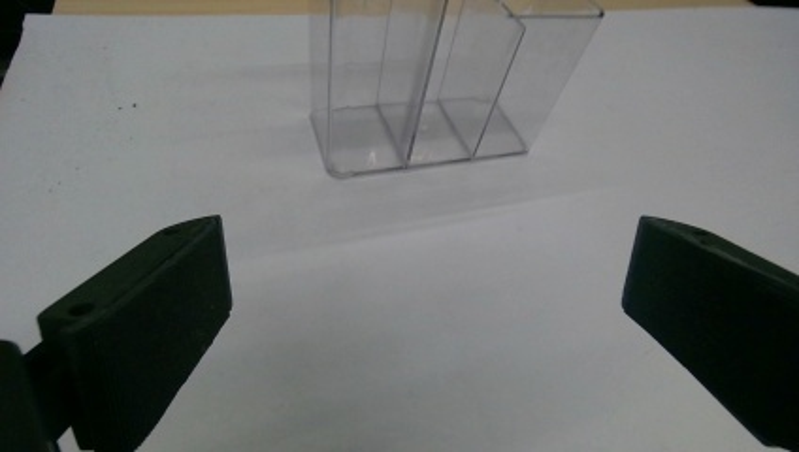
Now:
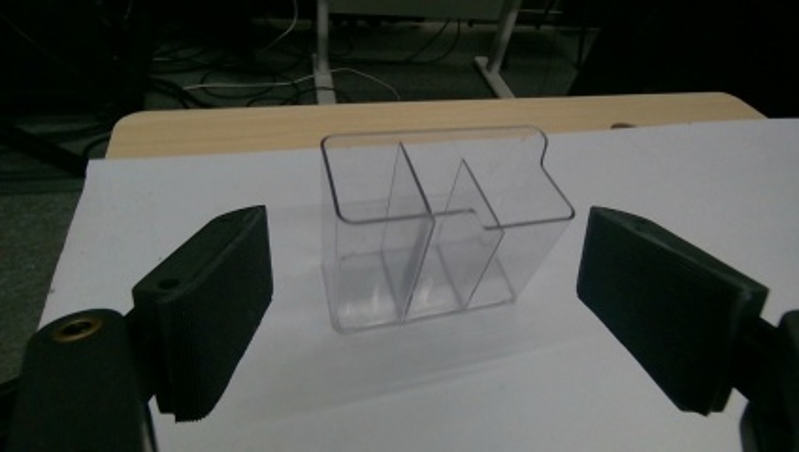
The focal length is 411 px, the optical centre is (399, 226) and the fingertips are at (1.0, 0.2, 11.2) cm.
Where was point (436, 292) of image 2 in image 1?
[440, 143]
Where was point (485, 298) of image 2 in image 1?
[493, 148]
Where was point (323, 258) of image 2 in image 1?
[312, 110]
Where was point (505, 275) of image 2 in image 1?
[513, 127]
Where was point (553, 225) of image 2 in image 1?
[580, 22]
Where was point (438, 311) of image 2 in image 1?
[444, 159]
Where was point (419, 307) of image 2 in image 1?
[422, 157]
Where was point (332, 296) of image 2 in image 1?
[325, 144]
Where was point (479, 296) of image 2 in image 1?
[487, 145]
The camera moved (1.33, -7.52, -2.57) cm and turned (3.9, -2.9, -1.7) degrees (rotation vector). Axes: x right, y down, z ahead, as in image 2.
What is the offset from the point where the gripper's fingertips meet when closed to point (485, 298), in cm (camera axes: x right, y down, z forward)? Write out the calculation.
In image 1: (493, 148)
Lens distortion: small
Corrected for the turn = (493, 148) rotated by (-3.9, 2.9, 1.7) degrees = (516, 179)
Disparity in y = 179 − 298 = -119 px
Pixels from centre = 179 − 226 = -47 px
Depth = (focal length × move down − pixels from centre × move ahead) / disparity = (411 × (-7.52) − (-47) × (-2.57)) / (-119) = (-3090.72 − 120.79) / (-119) = -3211.51 / (-119) = 27.0 cm
Right of the camera = (x − centre x) × depth / focal length = (485 − 399) × 27.0 / 411 = 5.6 cm
Down from the camera = (y − centre y) × depth / focal length = (298 − 226) × 27.0 / 411 = 4.7 cm
From the fingertips = (right, down, depth) − fingertips = (5.6, 4.7, 27.0) − (1.0, 0.2, 11.2) = (4.6, 4.5, 15.8) cm
Between the fingers? no
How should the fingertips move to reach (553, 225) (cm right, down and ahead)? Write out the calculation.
In image 1: (580, 22)
Lens distortion: small
Corrected for the turn = (580, 22) rotated by (-3.9, 2.9, 1.7) degrees = (605, 57)
Disparity in y = 57 − 225 = -168 px
Pixels from centre = 57 − 226 = -169 px
Depth = (focal length × move down − pixels from centre × move ahead) / disparity = (411 × (-7.52) − (-169) × (-2.57)) / (-168) = (-3090.72 − 434.33) / (-168) = -3525.05 / (-168) = 21.0 cm
Right of the camera = (x − centre x) × depth / focal length = (553 − 399) × 21.0 / 411 = 7.9 cm
Down from the camera = (y − centre y) × depth / focal length = (225 − 226) × 21.0 / 411 = -0.1 cm
From the fingertips = (right, down, depth) − fingertips = (7.9, -0.1, 21.0) − (1.0, 0.2, 11.2) = (6.9, -0.3, 9.8) cm
Between the fingers? no
